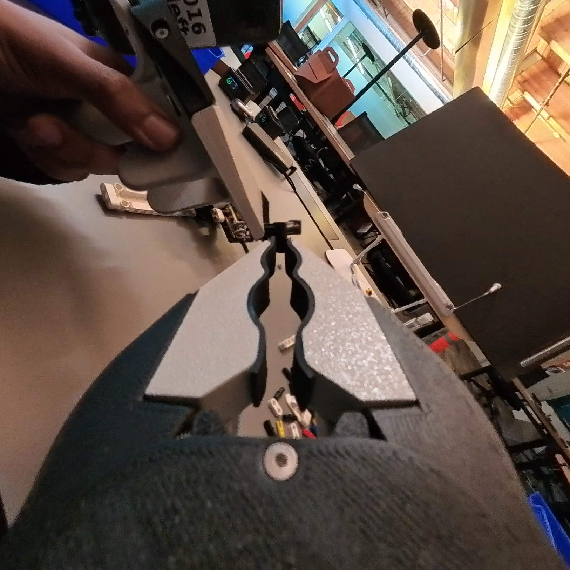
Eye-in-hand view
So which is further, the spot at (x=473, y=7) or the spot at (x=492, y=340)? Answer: The spot at (x=473, y=7).
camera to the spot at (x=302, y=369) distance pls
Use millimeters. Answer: About 73 millimetres.
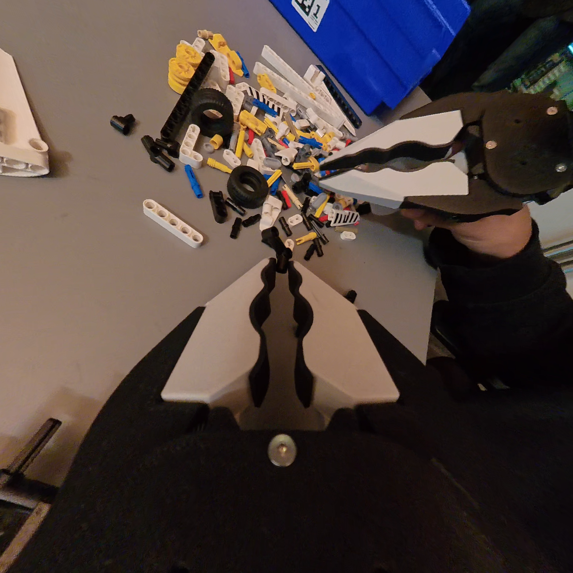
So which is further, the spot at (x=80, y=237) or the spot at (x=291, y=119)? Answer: The spot at (x=291, y=119).
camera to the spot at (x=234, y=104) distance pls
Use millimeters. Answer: About 204 millimetres.
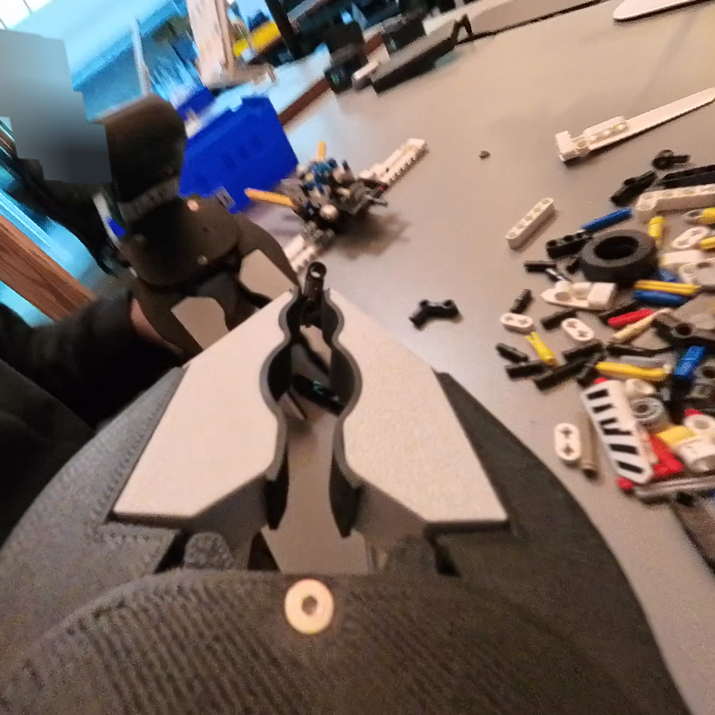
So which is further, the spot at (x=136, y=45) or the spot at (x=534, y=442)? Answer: The spot at (x=136, y=45).
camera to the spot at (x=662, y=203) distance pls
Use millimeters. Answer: About 224 millimetres.
